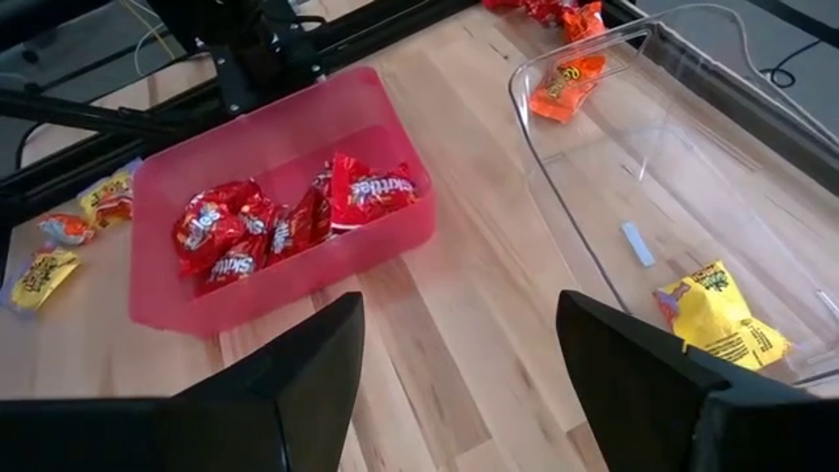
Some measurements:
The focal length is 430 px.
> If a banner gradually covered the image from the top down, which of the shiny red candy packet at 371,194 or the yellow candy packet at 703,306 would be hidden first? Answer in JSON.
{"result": "the shiny red candy packet"}
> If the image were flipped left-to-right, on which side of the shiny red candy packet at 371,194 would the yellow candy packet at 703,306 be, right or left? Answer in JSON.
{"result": "left"}
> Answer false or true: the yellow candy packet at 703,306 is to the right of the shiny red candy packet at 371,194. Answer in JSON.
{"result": "true"}
